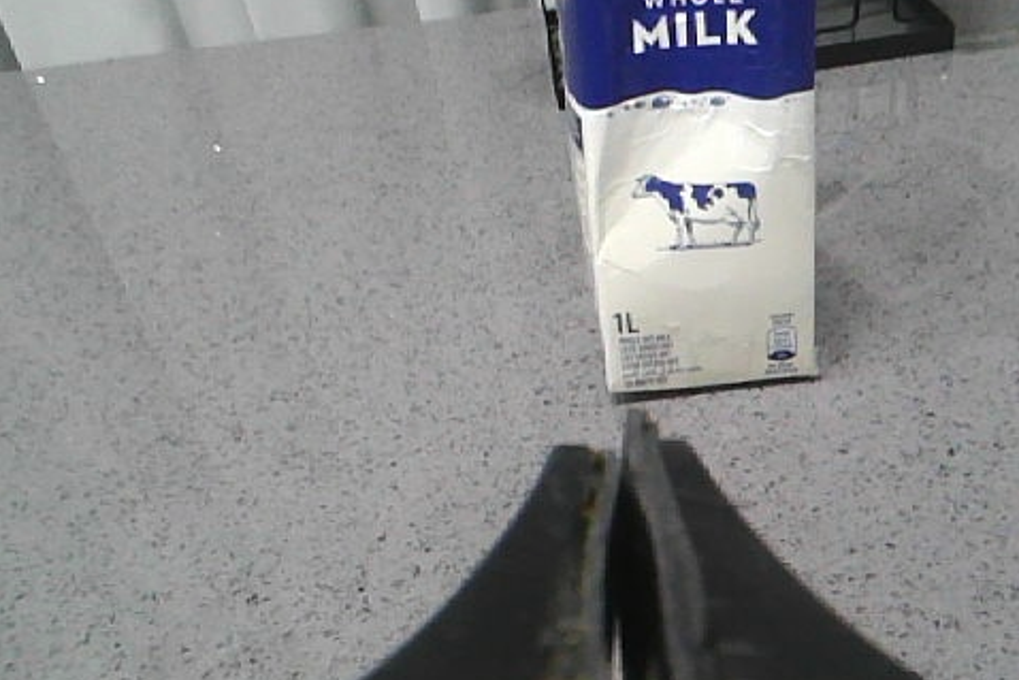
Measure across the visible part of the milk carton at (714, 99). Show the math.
True size ≈ 7.2 cm
Edges: (568, 99), (811, 99)
Apparent size = 811 - 568 = 243 px
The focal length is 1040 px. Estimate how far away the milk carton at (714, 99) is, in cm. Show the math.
Depth = focal length * true size / apparent size = 1040 * 7.2 / 243 = 30.8 cm
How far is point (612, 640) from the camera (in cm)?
9.5
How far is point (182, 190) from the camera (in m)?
0.56
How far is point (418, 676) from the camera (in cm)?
7.0
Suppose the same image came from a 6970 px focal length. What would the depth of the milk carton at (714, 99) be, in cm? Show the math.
Depth = focal length * true size / apparent size = 6970 * 7.2 / 243 = 206.5 cm
